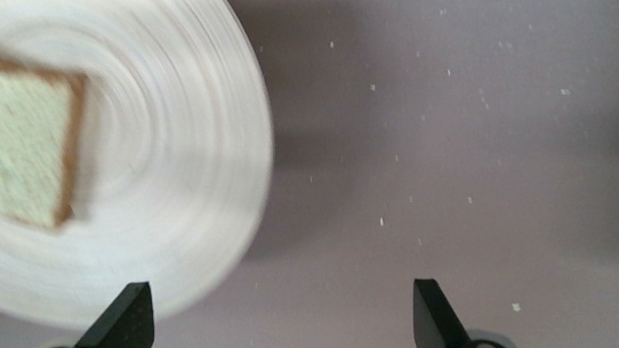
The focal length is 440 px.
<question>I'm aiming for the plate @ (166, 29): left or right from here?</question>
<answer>left</answer>
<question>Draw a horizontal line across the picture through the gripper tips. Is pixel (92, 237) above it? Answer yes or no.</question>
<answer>Yes.</answer>
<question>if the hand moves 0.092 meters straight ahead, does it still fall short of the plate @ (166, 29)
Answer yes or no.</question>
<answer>Yes.</answer>
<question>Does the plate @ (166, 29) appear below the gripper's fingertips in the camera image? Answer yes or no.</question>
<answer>No.</answer>
